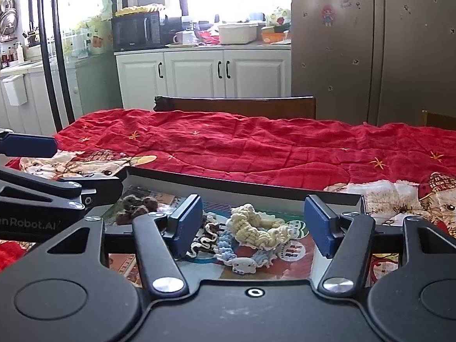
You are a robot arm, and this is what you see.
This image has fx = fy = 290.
To centre the microwave at (136, 31) in a zoomed-in view, which direction should the view window pan, left or right?
=> Left.
If the ratio of the length of the cream knitted scrunchie at (244, 223) to the length of the microwave at (136, 31) were reported as greater than 1, would that be an error?
=> Yes.
Which half of a non-mirrored copy of this photo contains the microwave at (136, 31), right or left?
=> Left.
Suppose the cream knitted scrunchie at (244, 223) gets the label 'larger item' and the microwave at (136, 31) gets 'smaller item'. Is that labeling mistaken?
=> Yes.
